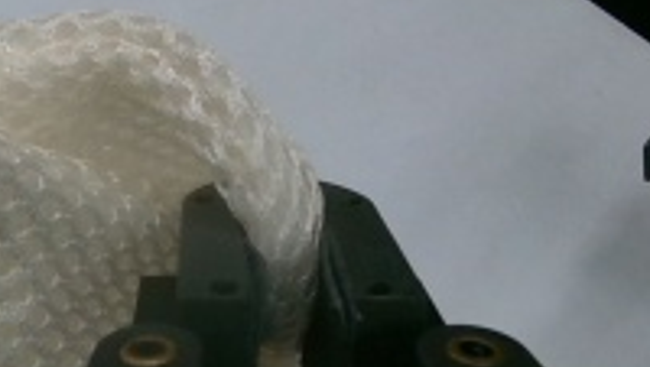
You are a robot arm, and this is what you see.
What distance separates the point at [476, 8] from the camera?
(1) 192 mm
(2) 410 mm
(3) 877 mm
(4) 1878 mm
(2) 410 mm
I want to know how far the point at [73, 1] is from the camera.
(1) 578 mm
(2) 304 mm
(2) 304 mm
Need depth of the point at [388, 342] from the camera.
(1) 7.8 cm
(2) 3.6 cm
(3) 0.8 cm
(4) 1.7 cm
(1) 7.8 cm
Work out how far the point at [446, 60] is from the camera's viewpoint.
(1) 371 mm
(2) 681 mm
(1) 371 mm
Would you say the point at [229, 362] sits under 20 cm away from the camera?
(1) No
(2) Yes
(2) Yes
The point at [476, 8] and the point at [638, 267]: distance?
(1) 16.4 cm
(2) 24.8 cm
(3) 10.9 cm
(1) 16.4 cm
